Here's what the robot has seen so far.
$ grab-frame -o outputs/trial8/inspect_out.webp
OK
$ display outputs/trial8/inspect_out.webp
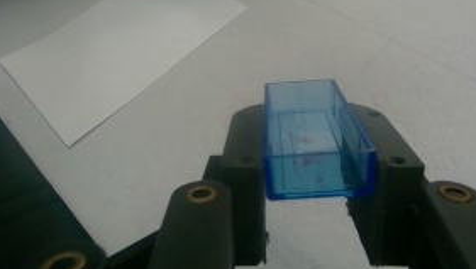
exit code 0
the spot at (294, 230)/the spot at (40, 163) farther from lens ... The spot at (40, 163).
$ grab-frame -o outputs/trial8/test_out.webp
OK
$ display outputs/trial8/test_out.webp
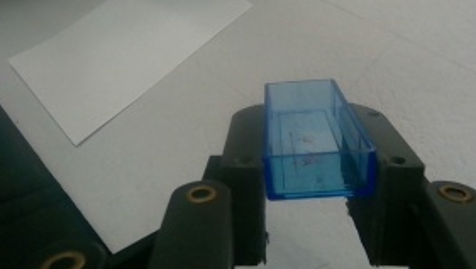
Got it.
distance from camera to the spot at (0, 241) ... 8.3 in.
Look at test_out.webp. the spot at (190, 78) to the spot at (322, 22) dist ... 3.7 in.
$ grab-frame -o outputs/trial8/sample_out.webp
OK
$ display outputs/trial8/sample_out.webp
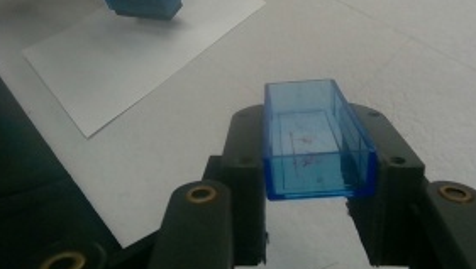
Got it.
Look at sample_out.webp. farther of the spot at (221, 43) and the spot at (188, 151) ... The spot at (221, 43).
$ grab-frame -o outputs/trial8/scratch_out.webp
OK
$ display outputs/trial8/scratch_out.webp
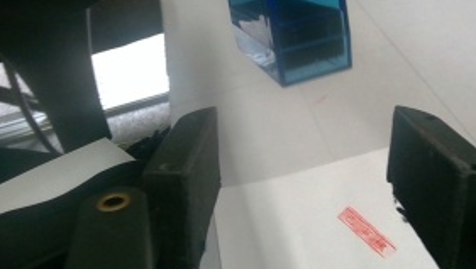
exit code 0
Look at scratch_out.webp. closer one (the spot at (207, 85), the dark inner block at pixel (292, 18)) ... The dark inner block at pixel (292, 18).
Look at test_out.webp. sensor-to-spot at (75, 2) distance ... 12.0 in.
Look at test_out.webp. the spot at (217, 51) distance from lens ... 9.6 in.
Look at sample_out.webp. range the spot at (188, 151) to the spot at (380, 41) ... 5.2 in.
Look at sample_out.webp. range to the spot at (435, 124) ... 7.2 in.
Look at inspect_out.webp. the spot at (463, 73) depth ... 7.7 in.
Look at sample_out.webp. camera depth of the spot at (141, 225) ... 7.7 in.
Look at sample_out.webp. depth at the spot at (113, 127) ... 9.1 in.
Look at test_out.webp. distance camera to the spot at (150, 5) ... 11.1 in.
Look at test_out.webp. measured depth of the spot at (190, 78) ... 9.3 in.
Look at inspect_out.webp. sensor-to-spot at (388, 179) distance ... 2.8 in.
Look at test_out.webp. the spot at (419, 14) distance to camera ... 8.7 in.
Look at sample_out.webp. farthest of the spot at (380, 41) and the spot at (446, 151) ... The spot at (380, 41).
